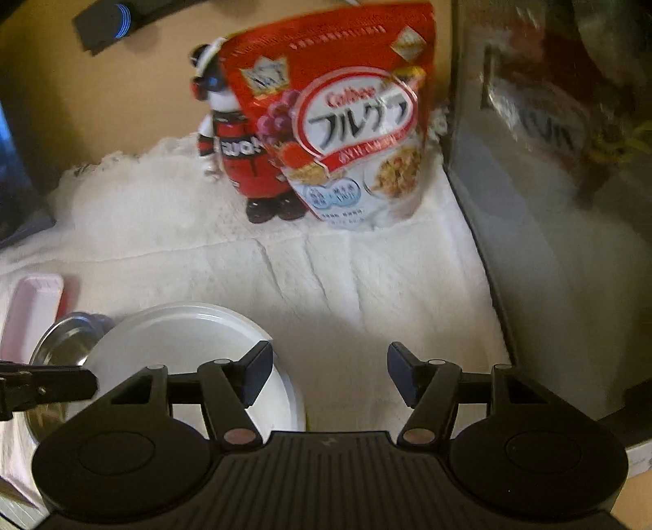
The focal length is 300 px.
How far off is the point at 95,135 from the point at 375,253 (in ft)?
1.704

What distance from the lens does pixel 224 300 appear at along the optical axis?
1.057 feet

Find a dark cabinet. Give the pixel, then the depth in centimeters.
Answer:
(570, 204), 14.9 centimeters

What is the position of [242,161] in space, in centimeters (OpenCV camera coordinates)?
(-9.5, -12.3, 30.7)

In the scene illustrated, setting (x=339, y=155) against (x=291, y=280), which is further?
(x=291, y=280)

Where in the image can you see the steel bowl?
(61,343)

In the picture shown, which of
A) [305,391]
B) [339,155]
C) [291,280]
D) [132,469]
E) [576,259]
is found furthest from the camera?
[291,280]

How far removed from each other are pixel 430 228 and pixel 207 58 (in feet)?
1.015

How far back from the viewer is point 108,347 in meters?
0.140

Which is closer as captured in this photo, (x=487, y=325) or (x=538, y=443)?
(x=538, y=443)

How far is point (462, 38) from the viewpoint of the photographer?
22.4cm

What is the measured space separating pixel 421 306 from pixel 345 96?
223mm

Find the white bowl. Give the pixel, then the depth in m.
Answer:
(180,343), 0.148 m

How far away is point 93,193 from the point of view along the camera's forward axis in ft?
1.315

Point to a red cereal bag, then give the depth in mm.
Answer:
(342,122), 277 mm

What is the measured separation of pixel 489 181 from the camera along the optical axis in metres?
0.248

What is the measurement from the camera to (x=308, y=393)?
0.815 feet

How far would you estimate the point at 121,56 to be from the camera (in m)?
0.283

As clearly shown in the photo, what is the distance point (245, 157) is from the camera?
0.997 ft

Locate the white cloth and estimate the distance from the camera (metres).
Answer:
(366, 286), 0.308 metres

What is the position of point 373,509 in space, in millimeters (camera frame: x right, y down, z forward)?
(7, 36, 36)

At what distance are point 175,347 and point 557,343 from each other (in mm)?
229

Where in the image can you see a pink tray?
(24, 314)
